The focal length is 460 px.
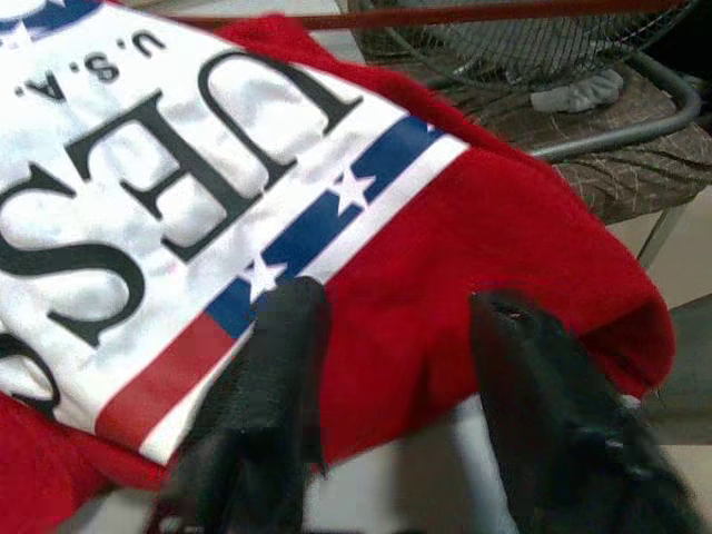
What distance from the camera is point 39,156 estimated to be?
4.12 inches

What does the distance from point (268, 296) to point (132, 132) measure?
0.177 feet

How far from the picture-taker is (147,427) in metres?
0.096

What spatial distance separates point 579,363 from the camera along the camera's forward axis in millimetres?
69

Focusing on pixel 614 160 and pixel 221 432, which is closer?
pixel 221 432

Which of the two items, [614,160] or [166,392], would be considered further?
[614,160]

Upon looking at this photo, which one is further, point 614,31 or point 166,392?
point 614,31

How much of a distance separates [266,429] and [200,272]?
0.058m

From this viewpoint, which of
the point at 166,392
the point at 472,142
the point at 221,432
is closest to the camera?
the point at 221,432

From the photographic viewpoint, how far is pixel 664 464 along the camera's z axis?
0.057 meters

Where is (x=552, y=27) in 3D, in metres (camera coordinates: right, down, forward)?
(0.223, -0.279, 0.518)

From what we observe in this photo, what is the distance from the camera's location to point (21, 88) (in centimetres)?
11.1

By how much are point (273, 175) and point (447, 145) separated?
0.155 ft

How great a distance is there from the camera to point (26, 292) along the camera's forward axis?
9.9 cm

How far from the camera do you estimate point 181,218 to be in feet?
0.355

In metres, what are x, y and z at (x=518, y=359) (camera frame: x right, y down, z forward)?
(0.026, 0.015, 0.072)

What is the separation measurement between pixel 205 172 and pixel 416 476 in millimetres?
94

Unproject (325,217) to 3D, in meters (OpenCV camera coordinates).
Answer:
(-0.009, -0.013, 0.116)

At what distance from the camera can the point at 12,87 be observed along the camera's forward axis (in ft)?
0.364

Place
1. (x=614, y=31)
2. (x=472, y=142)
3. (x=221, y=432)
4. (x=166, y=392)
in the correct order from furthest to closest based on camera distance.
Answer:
(x=614, y=31), (x=472, y=142), (x=166, y=392), (x=221, y=432)

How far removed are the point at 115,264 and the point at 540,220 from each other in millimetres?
106

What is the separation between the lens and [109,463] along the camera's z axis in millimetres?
102

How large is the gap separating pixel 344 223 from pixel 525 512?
0.242 ft
